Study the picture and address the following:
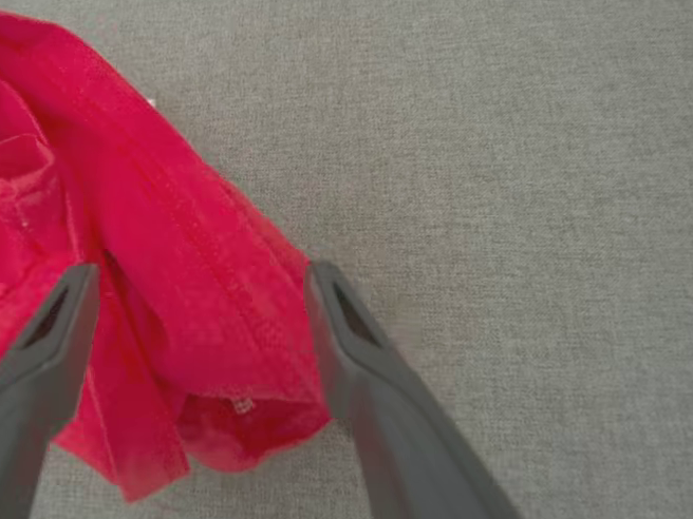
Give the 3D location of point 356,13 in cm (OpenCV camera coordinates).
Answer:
(0.5, -10.7, 22.5)

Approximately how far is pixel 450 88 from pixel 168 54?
0.120 m

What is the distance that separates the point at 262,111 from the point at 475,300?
10.5 centimetres

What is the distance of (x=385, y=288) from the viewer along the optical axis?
183 millimetres

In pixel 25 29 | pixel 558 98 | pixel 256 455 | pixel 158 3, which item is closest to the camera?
pixel 25 29

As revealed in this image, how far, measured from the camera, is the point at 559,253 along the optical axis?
0.190 meters

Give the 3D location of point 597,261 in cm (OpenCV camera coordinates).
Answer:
(7.9, 0.0, 19.0)

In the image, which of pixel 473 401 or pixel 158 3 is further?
pixel 158 3

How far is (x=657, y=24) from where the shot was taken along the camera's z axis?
22.4cm

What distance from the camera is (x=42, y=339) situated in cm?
7.6

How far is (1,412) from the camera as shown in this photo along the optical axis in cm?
6.3

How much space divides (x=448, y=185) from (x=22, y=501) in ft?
0.542

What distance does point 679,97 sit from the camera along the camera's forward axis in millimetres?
212

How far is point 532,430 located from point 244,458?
0.282ft

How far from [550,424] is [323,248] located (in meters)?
0.086

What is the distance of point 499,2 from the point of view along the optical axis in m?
0.228

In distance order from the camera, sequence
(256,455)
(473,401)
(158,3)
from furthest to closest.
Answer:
(158,3)
(473,401)
(256,455)

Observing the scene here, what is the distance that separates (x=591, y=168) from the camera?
201 millimetres

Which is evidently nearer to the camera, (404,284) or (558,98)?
(404,284)

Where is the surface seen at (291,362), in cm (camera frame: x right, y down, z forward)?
(-1.4, 2.5, 13.0)

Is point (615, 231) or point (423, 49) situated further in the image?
point (423, 49)

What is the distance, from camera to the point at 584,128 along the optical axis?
0.206m

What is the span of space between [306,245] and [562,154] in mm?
95
